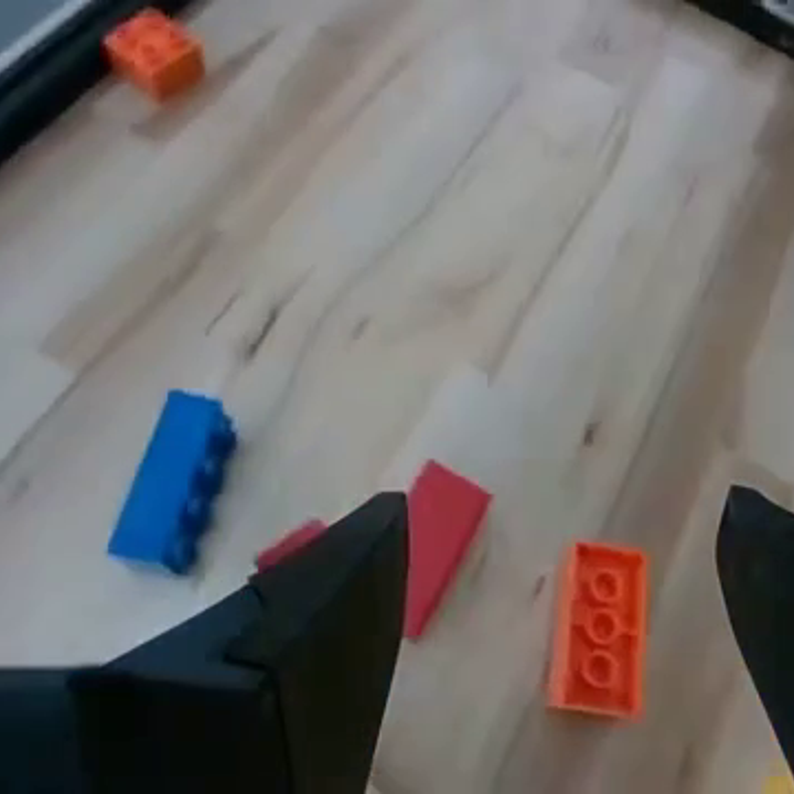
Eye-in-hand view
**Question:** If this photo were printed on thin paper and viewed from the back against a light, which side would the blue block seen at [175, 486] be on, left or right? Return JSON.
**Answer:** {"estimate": "right"}

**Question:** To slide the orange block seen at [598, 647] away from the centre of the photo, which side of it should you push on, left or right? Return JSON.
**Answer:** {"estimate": "left"}

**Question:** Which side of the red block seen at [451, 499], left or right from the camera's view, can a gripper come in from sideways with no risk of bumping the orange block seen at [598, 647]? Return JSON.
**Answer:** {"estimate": "left"}

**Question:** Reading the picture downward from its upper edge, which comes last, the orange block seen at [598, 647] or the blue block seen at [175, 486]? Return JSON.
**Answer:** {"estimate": "the orange block"}

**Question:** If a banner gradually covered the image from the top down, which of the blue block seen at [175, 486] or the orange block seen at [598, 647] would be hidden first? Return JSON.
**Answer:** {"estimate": "the blue block"}

